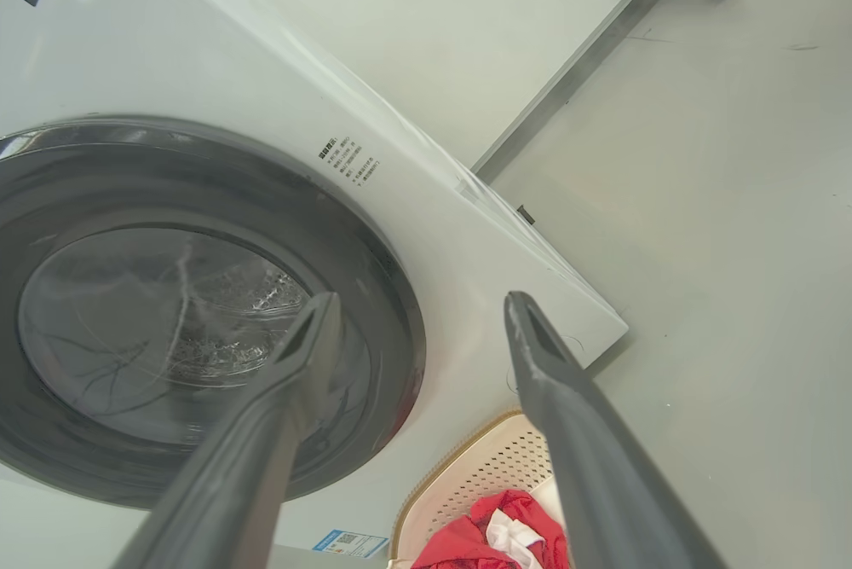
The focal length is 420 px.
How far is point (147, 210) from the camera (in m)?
0.36
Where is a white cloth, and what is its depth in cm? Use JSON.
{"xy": [511, 536], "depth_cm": 50.3}
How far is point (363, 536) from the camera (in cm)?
69.1
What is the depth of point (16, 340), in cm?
39.3
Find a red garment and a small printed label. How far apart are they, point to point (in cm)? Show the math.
Red garment: pixel (466, 546), depth ≈ 49.7 cm
Small printed label: pixel (348, 544), depth ≈ 69.7 cm
Offset across the image ≈ 21.7 cm
Depth offset = 69.7 - 49.7 = 20.0 cm
Total distance = sqrt(offset across the image^2 + depth offset^2) = sqrt(21.7^2 + 20.0^2) = 29.5 cm
